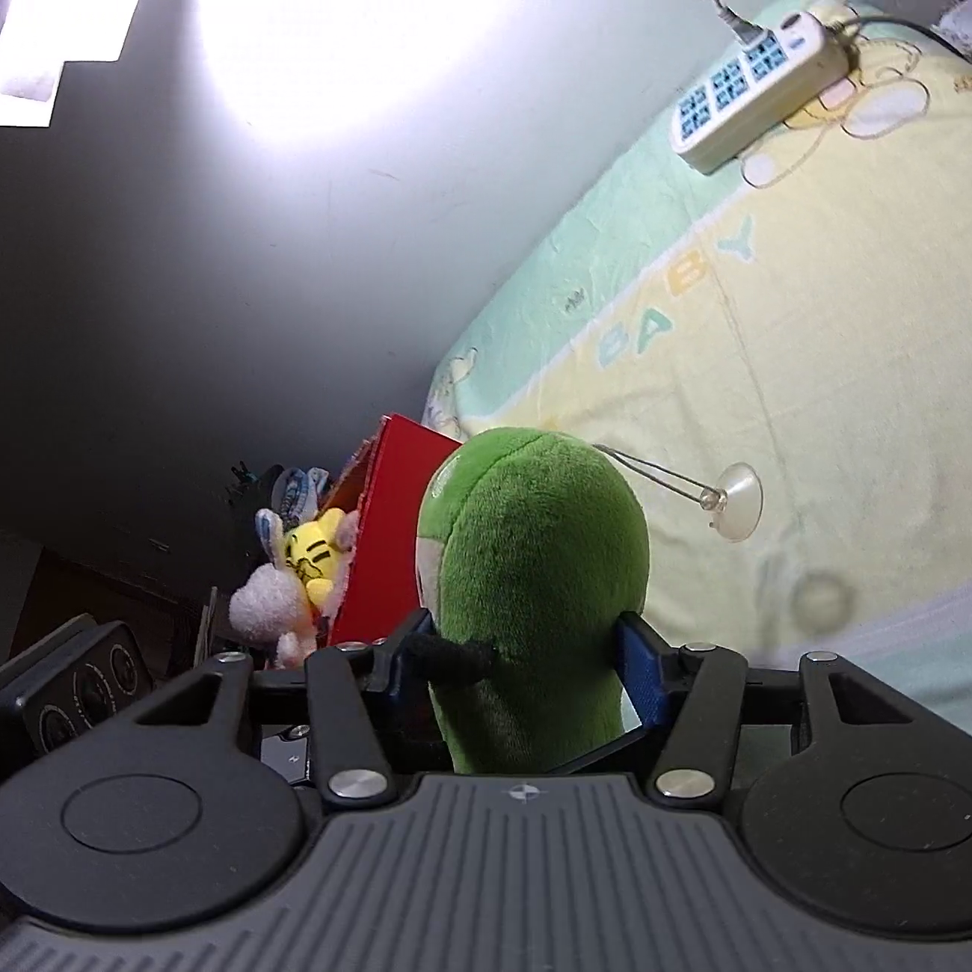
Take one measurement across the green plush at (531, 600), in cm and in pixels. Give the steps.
Real size ~ 5.6 cm
Opposite edges: (422, 600), (644, 600)
Apparent size = 644 - 422 = 222 px
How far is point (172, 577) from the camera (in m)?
2.01
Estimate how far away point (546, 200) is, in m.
0.62
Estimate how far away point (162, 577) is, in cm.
202.8
